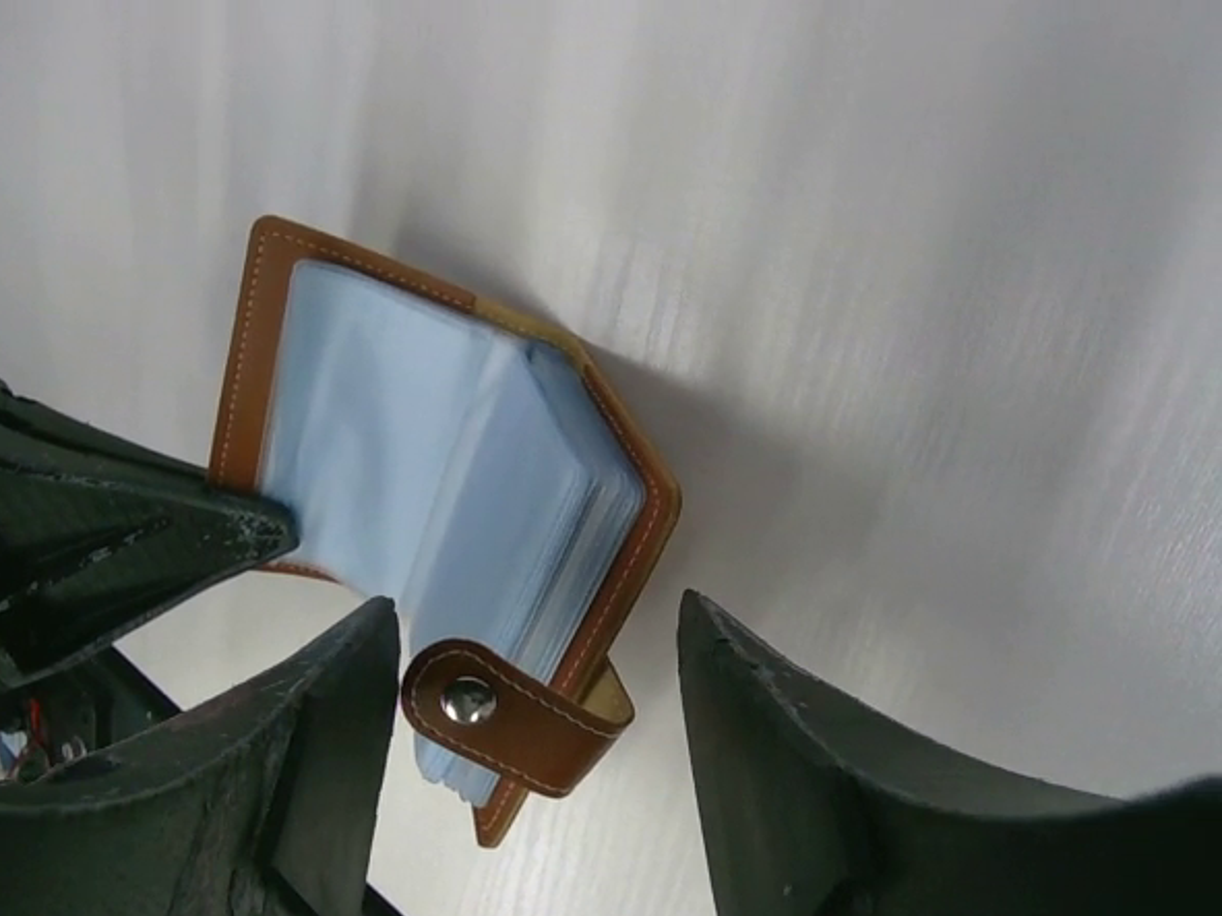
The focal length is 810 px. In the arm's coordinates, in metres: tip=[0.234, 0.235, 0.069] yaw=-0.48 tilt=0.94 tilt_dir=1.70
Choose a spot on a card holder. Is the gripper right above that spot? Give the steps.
Card holder: pixel (553, 728)
Where the gripper would land: (586, 596)
Error right in the image ≈ 0.007 m (measured parallel to the ground, though from here the point appears left of the landing spot)
Error up in the image ≈ -0.019 m
Image right, in the arm's axes = (cos(yaw), sin(yaw)) = (cos(-0.48), sin(-0.48)) = (0.887, -0.462)
Image up, in the arm's axes = (-sin(yaw), cos(yaw)) = (0.462, 0.887)
Move = error right × image right + error up × image up = 0.007 × (0.887, -0.462) + (-0.019) × (0.462, 0.887) = (-0.003, -0.020) m
Goal = tip + move = (0.234, 0.235) + (-0.003, -0.020) = (0.231, 0.215) m
Distance to move = √((-0.003)² + (-0.020)²) = 0.02022 m
Lined up (within 0.02 m)? 0.02022 ≥ 0.02, so no
